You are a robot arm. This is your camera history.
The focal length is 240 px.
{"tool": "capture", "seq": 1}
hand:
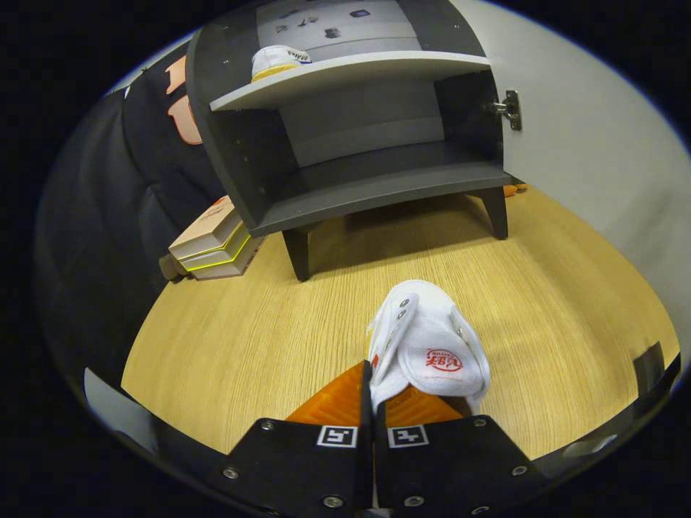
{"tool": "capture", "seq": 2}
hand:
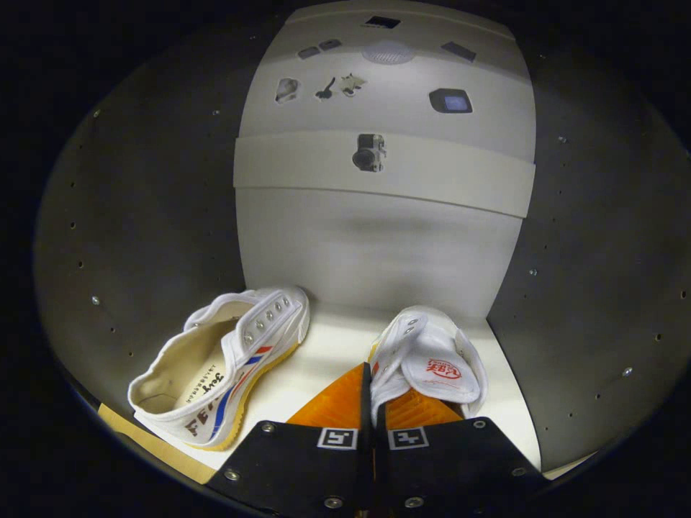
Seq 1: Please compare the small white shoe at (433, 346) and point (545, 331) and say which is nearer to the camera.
the small white shoe at (433, 346)
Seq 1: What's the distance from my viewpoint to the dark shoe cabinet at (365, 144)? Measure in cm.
47.8 centimetres
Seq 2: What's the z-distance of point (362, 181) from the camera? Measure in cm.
24.3 centimetres
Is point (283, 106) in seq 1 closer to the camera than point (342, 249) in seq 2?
no
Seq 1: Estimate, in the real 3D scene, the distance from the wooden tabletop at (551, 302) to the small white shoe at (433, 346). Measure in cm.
20.7 centimetres
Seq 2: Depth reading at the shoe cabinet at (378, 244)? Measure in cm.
26.8 centimetres
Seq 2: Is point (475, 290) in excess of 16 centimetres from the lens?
yes
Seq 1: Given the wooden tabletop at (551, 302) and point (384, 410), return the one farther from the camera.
the wooden tabletop at (551, 302)
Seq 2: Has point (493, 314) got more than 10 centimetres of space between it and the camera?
yes
